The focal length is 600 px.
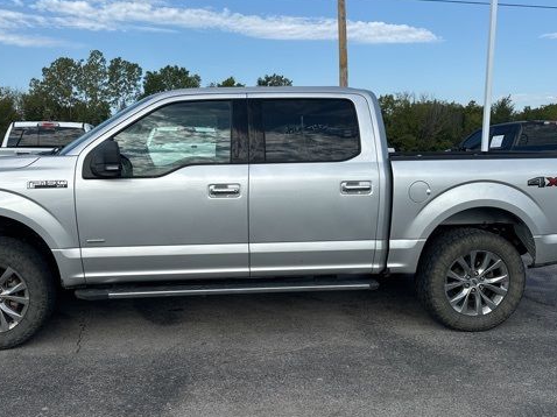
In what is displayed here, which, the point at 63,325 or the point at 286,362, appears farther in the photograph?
the point at 63,325

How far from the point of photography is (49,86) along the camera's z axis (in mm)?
67225

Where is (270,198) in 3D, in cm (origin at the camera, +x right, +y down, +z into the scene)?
(-6, -8, 475)

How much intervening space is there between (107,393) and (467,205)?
10.3ft

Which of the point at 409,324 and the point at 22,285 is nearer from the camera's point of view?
the point at 22,285

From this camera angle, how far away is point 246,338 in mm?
4971

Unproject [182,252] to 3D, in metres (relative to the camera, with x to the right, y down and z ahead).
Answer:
(-0.76, 0.35, 4.71)

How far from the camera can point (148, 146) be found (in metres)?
4.73

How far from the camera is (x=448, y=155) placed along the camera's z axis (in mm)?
5172

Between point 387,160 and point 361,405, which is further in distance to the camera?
point 387,160

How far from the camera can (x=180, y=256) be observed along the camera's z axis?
4.71 metres

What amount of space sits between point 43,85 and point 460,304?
69461mm

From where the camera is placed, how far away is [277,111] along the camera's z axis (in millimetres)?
4979

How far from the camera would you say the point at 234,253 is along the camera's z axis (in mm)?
4792

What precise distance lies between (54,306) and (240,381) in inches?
69.8

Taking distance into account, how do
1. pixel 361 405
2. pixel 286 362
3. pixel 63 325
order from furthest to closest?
pixel 63 325
pixel 286 362
pixel 361 405

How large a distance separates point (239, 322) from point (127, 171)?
1723 mm

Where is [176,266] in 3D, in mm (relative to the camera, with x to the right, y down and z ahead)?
(-813, 460, 4735)

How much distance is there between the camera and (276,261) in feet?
16.0

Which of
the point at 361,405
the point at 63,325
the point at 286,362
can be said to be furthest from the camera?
the point at 63,325

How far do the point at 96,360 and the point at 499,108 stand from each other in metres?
57.6

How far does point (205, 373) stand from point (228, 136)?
1872 millimetres

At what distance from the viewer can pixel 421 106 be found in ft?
181
